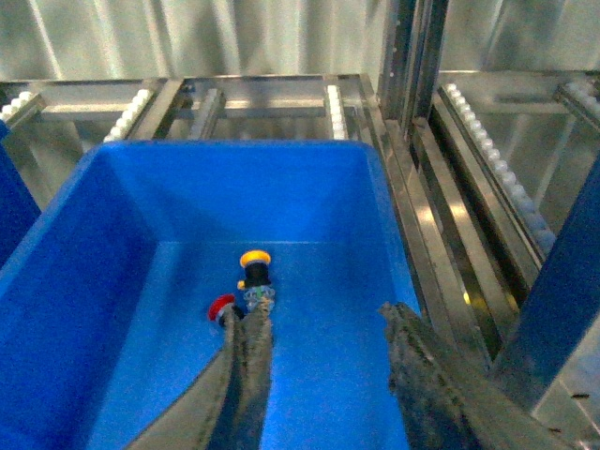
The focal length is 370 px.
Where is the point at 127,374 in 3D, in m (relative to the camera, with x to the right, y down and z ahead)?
(-0.192, 0.161, 0.412)

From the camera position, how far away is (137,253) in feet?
1.71

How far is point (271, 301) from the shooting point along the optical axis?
46.3 centimetres

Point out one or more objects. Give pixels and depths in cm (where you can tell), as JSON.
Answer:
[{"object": "box", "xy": [226, 149]}, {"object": "yellow button", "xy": [254, 257], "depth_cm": 49.8}]

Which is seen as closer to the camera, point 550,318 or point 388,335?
point 388,335

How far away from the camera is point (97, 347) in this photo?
419mm

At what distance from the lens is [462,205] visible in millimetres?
638

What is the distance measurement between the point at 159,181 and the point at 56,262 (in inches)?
6.59

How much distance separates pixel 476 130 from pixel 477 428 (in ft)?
2.78

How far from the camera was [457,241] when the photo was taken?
0.58 m

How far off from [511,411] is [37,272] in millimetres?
377

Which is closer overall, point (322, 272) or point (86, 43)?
point (322, 272)

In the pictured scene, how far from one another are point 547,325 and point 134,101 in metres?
0.95

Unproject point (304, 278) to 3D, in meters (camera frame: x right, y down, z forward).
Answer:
(0.005, 0.067, 0.508)

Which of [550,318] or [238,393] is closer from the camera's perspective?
[238,393]

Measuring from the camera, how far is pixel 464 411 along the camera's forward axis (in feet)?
0.21

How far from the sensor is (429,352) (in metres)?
0.08

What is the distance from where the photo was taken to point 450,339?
1.429ft
